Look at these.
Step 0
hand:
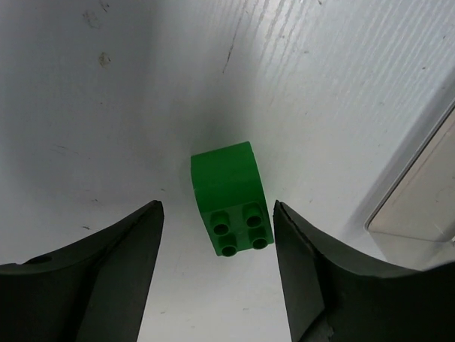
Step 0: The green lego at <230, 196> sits 5.3 inches from the camera.
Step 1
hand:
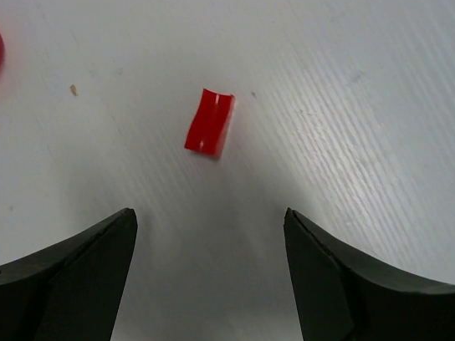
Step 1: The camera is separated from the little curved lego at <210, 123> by 6.4 inches.
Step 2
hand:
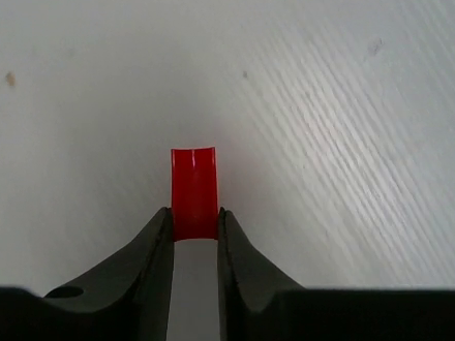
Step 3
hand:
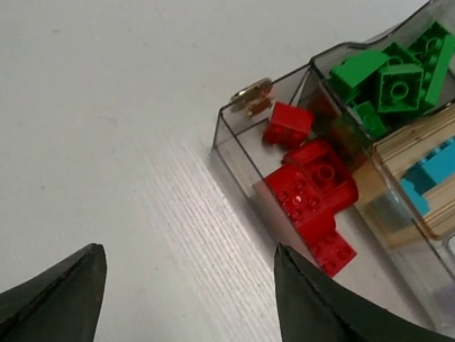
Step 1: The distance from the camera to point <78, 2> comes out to 7.3 inches.
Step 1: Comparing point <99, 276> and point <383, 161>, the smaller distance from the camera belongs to point <99, 276>.
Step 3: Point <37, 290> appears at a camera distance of 3.9 inches.
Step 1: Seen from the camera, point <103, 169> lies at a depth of 7.2 inches.
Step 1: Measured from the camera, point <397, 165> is 6.4 inches away.
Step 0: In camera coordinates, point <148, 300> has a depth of 8.7 inches.
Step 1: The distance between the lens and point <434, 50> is 6.3 inches.
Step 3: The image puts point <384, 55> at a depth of 13.9 inches.
